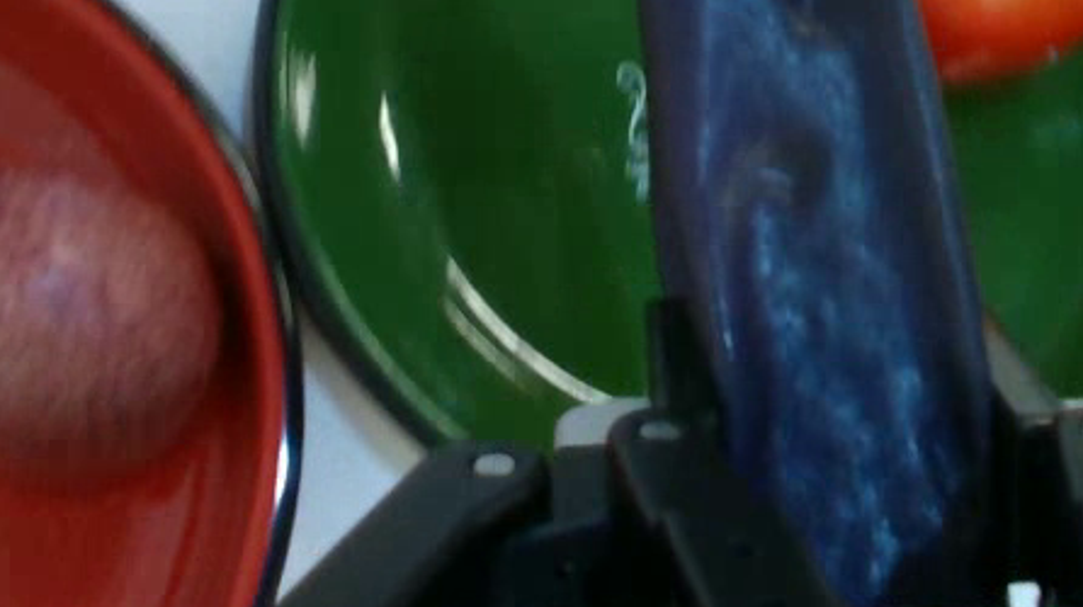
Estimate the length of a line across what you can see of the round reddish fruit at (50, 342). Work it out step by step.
True size ≈ 5.7 cm
Endpoints: (38, 470), (68, 170)
Size in pixels = √((68 − 38)² + (470 − 170)²) = 301 px
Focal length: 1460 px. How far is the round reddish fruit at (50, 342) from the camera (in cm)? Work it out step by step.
Distance from the camera = focal length × true size ÷ size in pixels = 1460 × 5.7 ÷ 301 = 27.6 cm
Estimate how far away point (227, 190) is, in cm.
30.0
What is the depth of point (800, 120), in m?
0.162
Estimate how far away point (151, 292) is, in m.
0.279
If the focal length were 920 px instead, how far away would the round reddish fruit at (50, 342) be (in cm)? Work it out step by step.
Distance from the camera = focal length × true size ÷ size in pixels = 920 × 5.7 ÷ 301 = 17.4 cm
